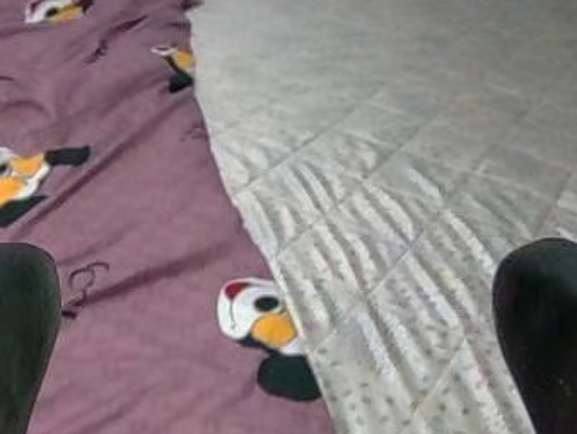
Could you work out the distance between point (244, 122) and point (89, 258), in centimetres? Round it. 34 centimetres
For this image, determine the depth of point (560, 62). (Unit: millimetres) 1153 millimetres
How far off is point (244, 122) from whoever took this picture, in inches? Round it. 34 inches
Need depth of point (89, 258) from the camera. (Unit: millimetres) 572 millimetres
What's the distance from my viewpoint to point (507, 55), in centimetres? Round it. 115 centimetres
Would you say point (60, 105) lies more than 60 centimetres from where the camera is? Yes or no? Yes
